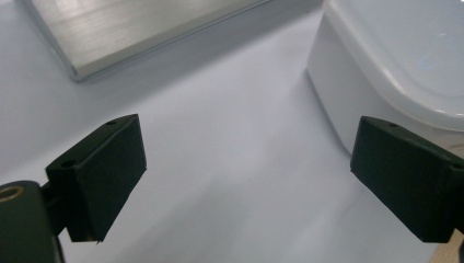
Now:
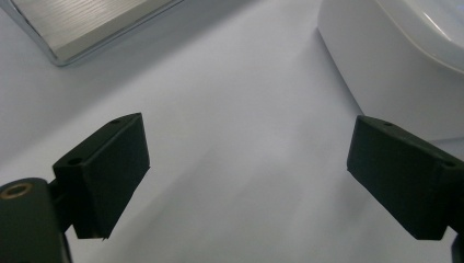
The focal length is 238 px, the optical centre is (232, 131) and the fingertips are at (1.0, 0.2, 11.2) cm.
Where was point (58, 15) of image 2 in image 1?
[81, 37]
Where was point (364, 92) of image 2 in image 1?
[345, 128]
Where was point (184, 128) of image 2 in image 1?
[187, 146]
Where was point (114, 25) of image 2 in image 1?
[130, 50]
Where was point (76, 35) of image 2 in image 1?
[96, 56]
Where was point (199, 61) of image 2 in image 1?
[202, 89]
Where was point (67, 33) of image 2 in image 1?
[88, 53]
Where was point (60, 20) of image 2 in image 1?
[83, 41]
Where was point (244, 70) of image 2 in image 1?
[242, 100]
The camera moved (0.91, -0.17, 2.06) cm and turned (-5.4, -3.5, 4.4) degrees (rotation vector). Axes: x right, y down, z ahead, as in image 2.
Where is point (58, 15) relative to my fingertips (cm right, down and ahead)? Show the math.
Same point in image 1: (81, 37)
Lens distortion: small
With the camera's turn undone = (81, 37) rotated by (5.4, 3.5, -4.4) degrees = (88, 26)
Disparity in x = 88 - 58 = 30 px
Pixels from centre = 88 - 232 = -144 px
Depth = (focal length * move right - pixels from centre * move ahead) / disparity = (238 * 0.91 - (-144) * 2.06) / 30 = (216.58 - (-296.64)) / 30 = 513.22 / 30 = 17.1 cm
Right of the camera = (x - centre x) * depth / focal length = (58 - 232) * 17.1 / 238 = -12.5 cm
Down from the camera = (y - centre y) * depth / focal length = (15 - 131) * 17.1 / 238 = -8.3 cm
From the fingertips = (right, down, depth) - fingertips = (-12.5, -8.3, 17.1) - (1.0, 0.2, 11.2) = (-13.5, -8.5, 5.9) cm
Is that point where the fingertips would close? no
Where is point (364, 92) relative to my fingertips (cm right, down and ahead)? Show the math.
Same point in image 1: (345, 128)
Lens distortion: small
With the camera's turn undone = (345, 128) rotated by (5.4, 3.5, -4.4) degrees = (363, 95)
Disparity in y = 95 - 92 = 3 px, too small to triangulate
Depth ≈ 12.9 cm
Right of the camera = (x - centre x) * depth / focal length = (364 - 232) * 12.9 / 238 = 7.2 cm
Down from the camera = (y - centre y) * depth / focal length = (92 - 131) * 12.9 / 238 = -2.1 cm
From the fingertips = (right, down, depth) - fingertips = (7.2, -2.1, 12.9) - (1.0, 0.2, 11.2) = (6.2, -2.3, 1.7) cm
Is that point where the fingertips would close? no
